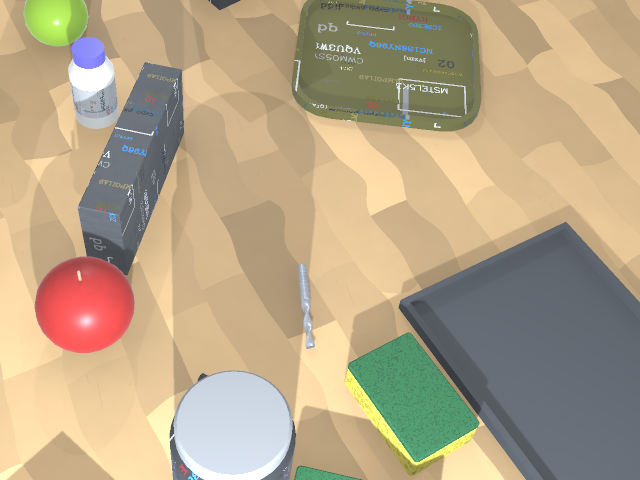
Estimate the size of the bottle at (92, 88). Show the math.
True size ≈ 9.3 cm
Edge pixels: (86, 37), (98, 128)
Size in pixels = √((98 − 86)² + (128 − 37)²) = 92 px
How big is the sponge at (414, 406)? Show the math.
True size ≈ 10.0 cm
Edge pixels: (375, 350), (448, 454)
Size in pixels = √((448 − 375)² + (454 − 350)²) = 127 px
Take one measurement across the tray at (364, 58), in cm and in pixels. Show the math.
True size ≈ 20.0 cm
Edge pixels: (296, 50), (479, 72)
Size in pixels = √((479 − 296)² + (72 − 50)²) = 184 px
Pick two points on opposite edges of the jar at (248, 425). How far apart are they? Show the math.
True size ≈ 7.8 cm
Edge pixels: (171, 425), (294, 425)
Size in pixels = 294 − 171 = 123 px
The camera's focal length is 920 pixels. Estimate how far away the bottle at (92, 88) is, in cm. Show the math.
Depth = focal length × true size / size in pixels = 920 × 9.3 / 92 = 93.0 cm
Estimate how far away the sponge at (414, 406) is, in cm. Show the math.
Depth = focal length × true size / size in pixels = 920 × 10.0 / 127 = 72.4 cm
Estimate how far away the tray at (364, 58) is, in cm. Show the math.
Depth = focal length × true size / size in pixels = 920 × 20.0 / 184 = 100.0 cm
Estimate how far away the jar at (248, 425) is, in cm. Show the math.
Depth = focal length × true size / size in pixels = 920 × 7.8 / 123 = 58.3 cm
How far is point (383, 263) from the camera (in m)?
0.851
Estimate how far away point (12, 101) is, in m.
0.931
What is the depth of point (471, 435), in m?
0.735
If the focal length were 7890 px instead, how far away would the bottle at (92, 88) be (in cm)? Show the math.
Depth = focal length × true size / size in pixels = 7890 × 9.3 / 92 = 797.6 cm
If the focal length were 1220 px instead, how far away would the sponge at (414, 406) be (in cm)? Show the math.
Depth = focal length × true size / size in pixels = 1220 × 10.0 / 127 = 96.1 cm
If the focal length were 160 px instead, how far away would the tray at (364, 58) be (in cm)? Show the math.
Depth = focal length × true size / size in pixels = 160 × 20.0 / 184 = 17.4 cm
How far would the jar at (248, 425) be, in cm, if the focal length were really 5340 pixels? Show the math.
Depth = focal length × true size / size in pixels = 5340 × 7.8 / 123 = 338.6 cm
